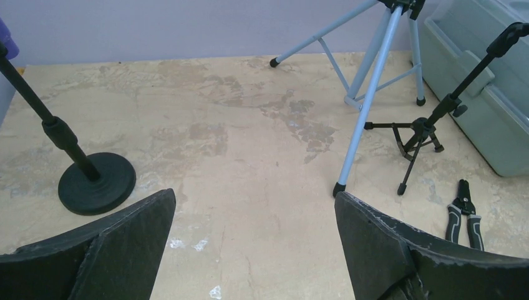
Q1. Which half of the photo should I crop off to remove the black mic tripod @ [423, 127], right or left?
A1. right

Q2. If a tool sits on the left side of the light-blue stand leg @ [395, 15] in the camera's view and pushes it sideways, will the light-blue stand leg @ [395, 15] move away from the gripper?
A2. yes

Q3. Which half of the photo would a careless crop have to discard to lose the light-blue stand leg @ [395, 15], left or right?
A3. right

